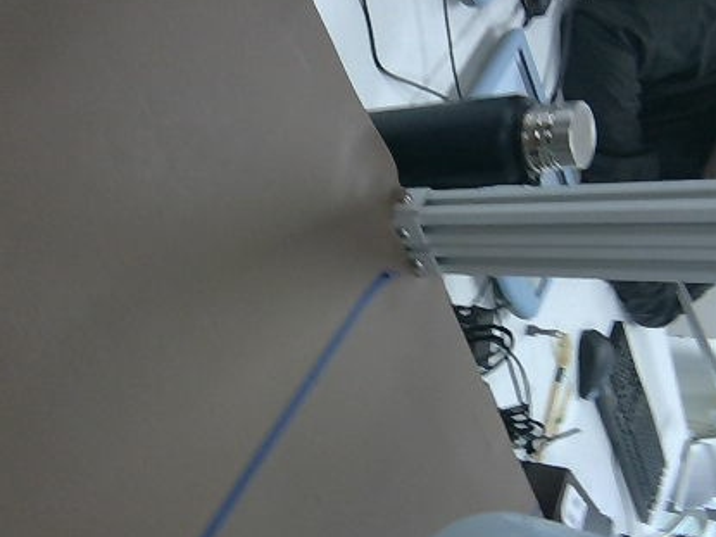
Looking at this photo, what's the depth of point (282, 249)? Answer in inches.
20.8

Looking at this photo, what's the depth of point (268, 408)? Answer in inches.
20.0

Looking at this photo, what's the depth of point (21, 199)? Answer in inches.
14.5

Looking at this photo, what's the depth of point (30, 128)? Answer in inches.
14.6

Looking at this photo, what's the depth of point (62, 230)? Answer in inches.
15.4

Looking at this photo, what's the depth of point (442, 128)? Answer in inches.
23.6

